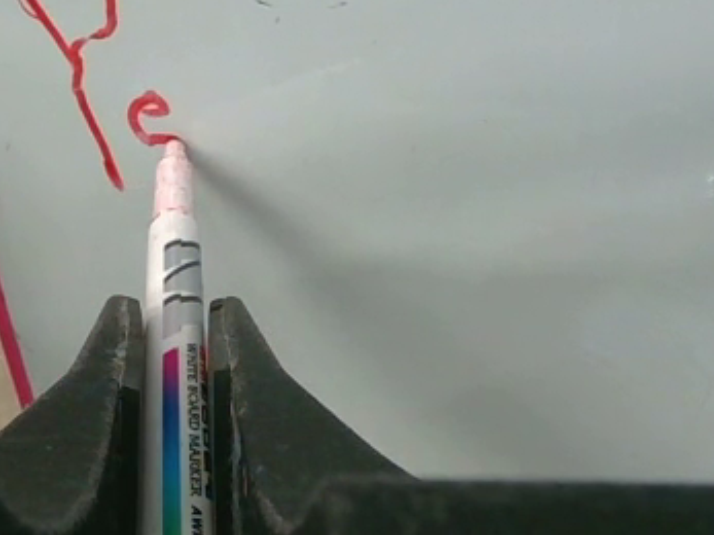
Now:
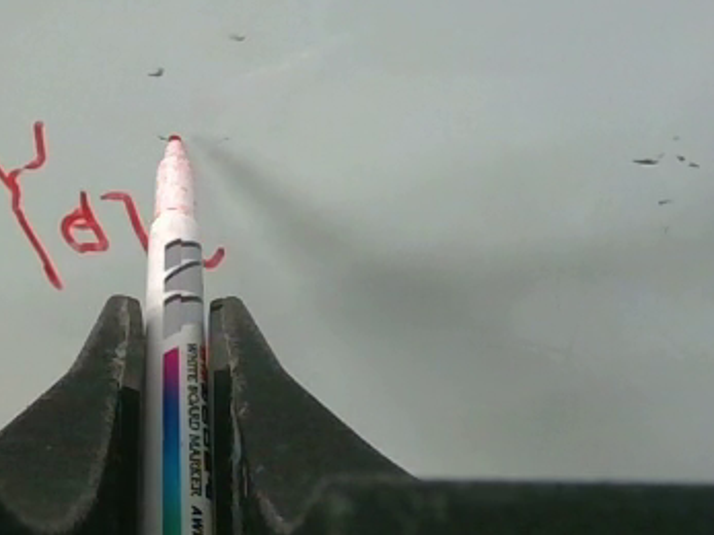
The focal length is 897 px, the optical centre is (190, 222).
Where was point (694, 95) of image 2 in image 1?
out of view
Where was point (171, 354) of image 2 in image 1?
on the gripper
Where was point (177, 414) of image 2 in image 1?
on the gripper
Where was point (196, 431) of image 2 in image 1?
on the gripper
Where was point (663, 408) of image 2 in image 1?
out of view
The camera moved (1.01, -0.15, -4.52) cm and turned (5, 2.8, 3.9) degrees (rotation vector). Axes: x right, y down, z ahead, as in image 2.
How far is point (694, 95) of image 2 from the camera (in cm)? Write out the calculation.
Same point in image 1: out of view, so can't triangulate
Depth by eye ≈ 15.7 cm
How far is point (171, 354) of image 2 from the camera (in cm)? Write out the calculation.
Same point in image 1: it moves with the camera, so can't triangulate
Depth by eye ≈ 12.3 cm
